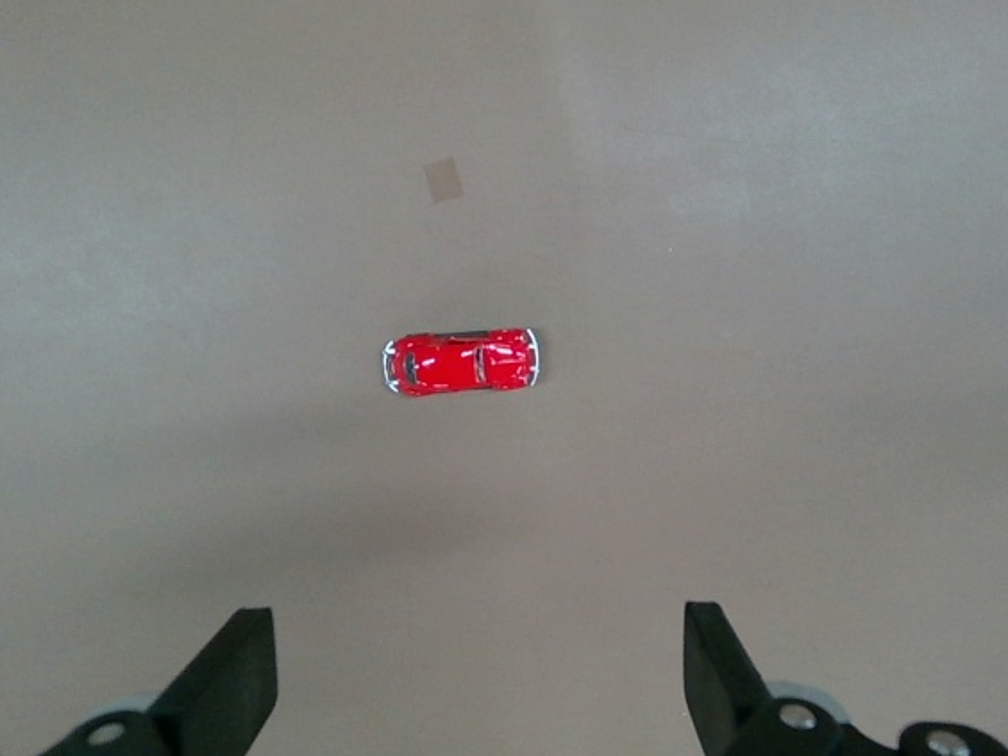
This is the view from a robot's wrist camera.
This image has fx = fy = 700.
1. What does the car measure across? Answer in a sentence.
The width of the car is 4.3 cm.
